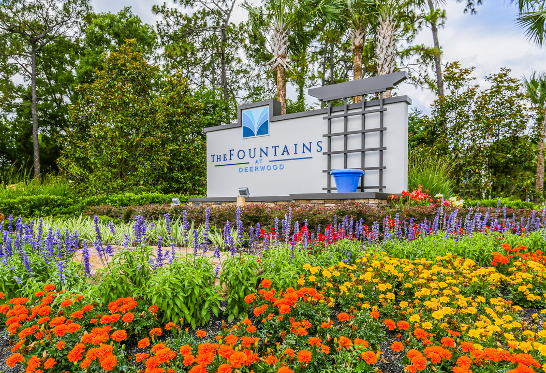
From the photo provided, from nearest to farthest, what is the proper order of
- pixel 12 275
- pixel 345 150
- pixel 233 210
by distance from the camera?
1. pixel 12 275
2. pixel 233 210
3. pixel 345 150

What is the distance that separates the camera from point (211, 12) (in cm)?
1958

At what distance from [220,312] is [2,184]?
1061 centimetres

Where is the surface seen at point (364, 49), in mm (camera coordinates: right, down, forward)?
(4790, -7158, 17797)

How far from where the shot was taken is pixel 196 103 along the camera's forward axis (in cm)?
1330

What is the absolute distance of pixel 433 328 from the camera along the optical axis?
2248 mm

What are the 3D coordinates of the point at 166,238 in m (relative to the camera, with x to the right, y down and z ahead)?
(-1.67, 0.82, 5.34)

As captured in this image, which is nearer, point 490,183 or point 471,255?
point 471,255

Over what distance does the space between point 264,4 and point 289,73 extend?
3944 millimetres

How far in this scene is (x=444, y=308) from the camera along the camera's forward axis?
7.31 ft

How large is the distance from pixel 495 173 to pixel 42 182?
56.8ft

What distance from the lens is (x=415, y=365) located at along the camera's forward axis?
162 centimetres

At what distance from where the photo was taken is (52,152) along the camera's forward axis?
21609 mm

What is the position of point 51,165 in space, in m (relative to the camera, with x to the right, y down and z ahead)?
(-14.21, -1.38, 21.83)

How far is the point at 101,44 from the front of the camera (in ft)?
65.8

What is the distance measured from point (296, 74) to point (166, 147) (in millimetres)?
7077

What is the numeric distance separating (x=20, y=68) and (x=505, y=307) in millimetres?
25789

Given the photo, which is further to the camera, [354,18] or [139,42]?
[139,42]

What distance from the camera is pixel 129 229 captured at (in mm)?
5504

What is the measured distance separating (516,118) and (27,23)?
23846 millimetres

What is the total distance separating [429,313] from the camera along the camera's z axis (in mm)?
2498

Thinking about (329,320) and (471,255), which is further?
(471,255)

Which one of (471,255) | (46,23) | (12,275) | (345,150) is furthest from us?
(46,23)
